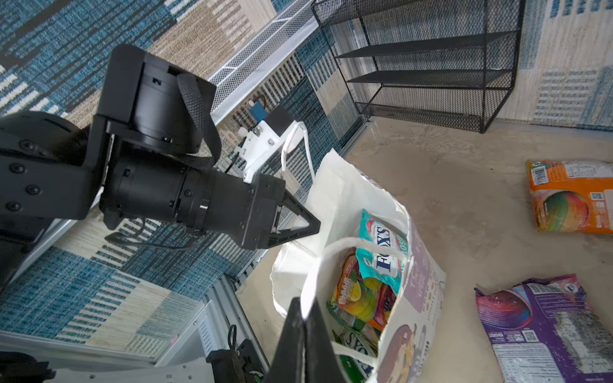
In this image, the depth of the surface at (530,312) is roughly 28.8 cm.
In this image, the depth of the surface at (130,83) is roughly 14.9 cm.
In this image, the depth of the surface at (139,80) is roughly 15.1 cm.
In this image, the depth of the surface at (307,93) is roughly 65.6 cm.
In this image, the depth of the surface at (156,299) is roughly 58.2 cm.
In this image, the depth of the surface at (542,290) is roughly 29.6 cm.
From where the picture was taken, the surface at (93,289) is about 49.0 cm away.
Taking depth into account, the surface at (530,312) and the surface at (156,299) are 77.0 cm apart.
